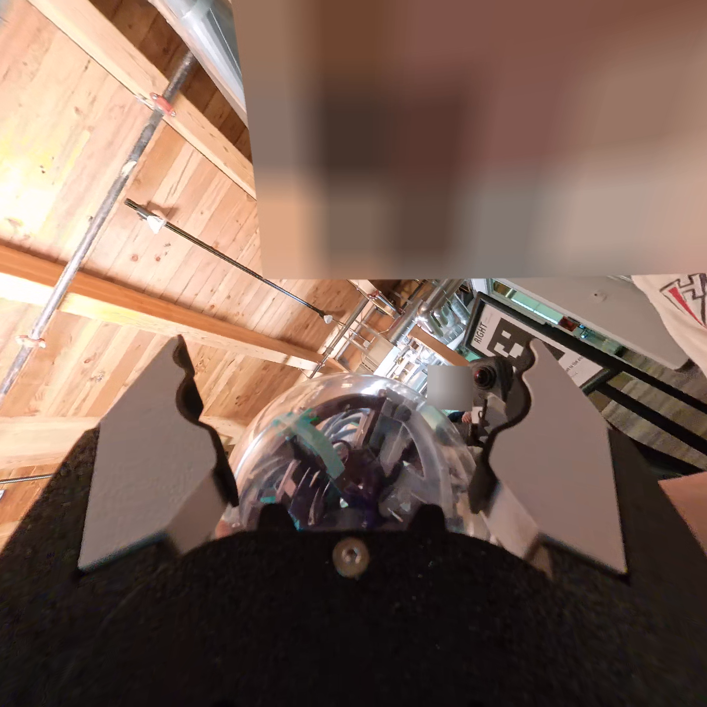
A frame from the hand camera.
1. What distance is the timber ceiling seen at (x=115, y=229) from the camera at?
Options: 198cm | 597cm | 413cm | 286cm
198cm
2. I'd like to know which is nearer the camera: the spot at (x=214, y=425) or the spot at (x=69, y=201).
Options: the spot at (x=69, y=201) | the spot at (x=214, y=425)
the spot at (x=69, y=201)
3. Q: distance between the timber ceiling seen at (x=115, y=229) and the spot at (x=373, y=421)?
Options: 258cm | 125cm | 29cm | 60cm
258cm
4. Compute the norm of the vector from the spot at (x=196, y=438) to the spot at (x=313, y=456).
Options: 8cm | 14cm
8cm
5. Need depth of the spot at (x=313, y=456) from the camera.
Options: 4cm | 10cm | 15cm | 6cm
15cm
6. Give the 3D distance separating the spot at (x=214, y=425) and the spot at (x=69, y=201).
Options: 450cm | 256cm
256cm
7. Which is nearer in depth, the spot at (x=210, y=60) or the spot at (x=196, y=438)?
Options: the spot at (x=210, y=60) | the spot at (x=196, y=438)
the spot at (x=196, y=438)
